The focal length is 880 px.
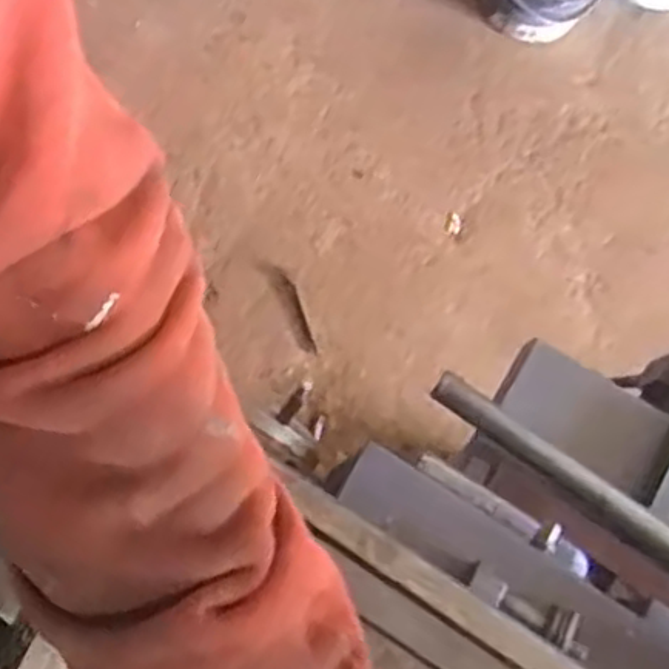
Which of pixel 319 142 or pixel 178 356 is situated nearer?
pixel 178 356

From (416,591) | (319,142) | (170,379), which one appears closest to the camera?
(170,379)

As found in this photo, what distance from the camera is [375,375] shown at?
1.366 metres

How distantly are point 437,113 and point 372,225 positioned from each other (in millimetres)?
221

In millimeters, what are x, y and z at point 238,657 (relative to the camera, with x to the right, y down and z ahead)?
(-30, 92, 264)

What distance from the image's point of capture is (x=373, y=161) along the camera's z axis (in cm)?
137.6

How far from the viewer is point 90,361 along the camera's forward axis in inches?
9.89

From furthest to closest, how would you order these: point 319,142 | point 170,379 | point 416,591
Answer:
1. point 319,142
2. point 416,591
3. point 170,379

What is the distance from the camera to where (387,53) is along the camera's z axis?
1.419m

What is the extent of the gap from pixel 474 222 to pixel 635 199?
0.244 metres

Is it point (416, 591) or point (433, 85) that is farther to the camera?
point (433, 85)

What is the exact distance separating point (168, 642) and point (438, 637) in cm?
15.4

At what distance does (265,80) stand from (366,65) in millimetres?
162

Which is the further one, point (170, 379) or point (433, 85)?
point (433, 85)

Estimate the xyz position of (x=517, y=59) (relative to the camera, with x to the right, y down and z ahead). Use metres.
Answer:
(0.289, -0.454, 1.475)

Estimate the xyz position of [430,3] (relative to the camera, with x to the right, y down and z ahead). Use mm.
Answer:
(153, -546, 1448)

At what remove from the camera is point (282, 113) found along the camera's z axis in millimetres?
1404

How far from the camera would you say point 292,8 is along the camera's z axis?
139.7 cm

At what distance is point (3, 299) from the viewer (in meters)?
0.251

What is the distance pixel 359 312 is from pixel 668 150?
21.73 inches

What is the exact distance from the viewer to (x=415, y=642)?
0.381 m

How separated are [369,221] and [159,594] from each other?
114.6cm

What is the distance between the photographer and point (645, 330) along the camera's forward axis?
1.381 metres
